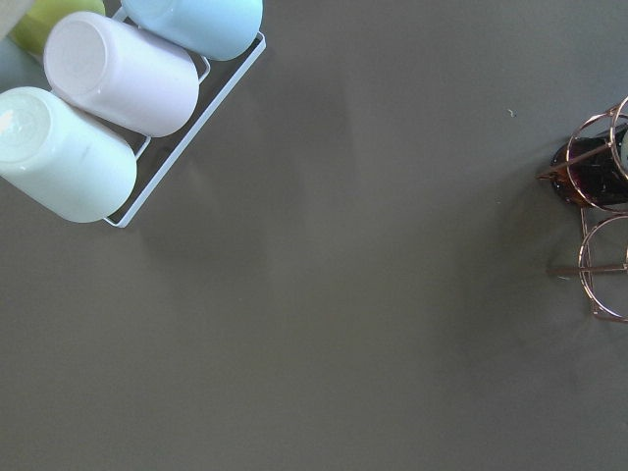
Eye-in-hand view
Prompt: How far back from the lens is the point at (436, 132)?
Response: 17.4 inches.

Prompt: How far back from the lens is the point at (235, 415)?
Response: 16.1 inches.

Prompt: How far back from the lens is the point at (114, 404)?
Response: 16.1 inches.

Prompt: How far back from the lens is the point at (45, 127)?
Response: 10.7 inches.

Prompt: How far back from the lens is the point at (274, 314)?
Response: 16.5 inches.

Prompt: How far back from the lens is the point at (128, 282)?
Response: 16.6 inches.

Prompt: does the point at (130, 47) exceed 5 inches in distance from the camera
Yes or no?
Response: Yes.

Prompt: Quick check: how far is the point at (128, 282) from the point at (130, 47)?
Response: 8.5 inches.

